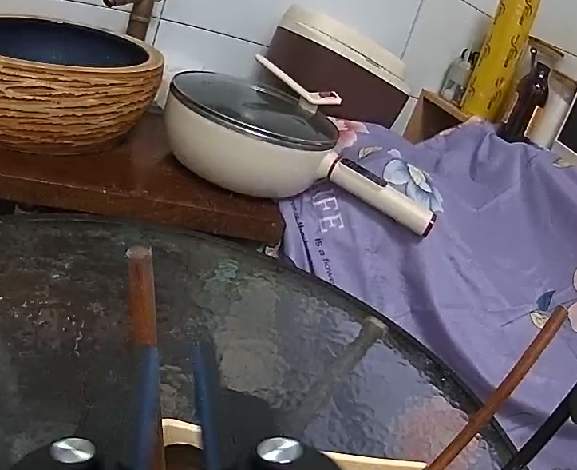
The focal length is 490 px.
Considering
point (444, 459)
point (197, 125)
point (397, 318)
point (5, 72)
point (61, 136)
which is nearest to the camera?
point (444, 459)

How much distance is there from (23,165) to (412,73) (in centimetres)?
97.3

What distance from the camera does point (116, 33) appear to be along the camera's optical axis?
32.77 inches

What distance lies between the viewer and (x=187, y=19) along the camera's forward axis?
0.957 m

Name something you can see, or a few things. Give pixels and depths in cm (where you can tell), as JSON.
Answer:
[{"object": "woven-look basin", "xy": [46, 85], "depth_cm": 54.5}, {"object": "lidded cream pan", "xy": [252, 141], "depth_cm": 66.8}, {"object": "brown wooden-handled utensil", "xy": [142, 300]}]

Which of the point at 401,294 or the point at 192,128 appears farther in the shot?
the point at 401,294

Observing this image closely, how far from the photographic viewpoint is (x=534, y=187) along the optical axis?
88.3 cm

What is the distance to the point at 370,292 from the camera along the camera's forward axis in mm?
760

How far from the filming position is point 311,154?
711mm

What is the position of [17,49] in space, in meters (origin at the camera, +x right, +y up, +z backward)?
(-0.476, 0.342, -0.744)

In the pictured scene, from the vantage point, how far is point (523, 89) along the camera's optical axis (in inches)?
37.72

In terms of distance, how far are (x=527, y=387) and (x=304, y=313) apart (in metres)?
0.380

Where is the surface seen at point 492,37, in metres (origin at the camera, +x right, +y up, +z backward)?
(0.513, 0.457, -1.042)

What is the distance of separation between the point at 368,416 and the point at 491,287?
40.9 cm

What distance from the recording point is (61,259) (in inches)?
18.72

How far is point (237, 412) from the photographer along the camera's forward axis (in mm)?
93

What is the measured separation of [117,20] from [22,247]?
645mm

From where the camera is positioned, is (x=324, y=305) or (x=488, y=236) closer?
(x=324, y=305)
